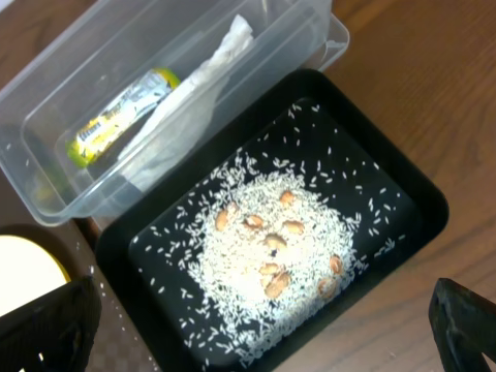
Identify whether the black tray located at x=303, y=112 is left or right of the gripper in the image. right
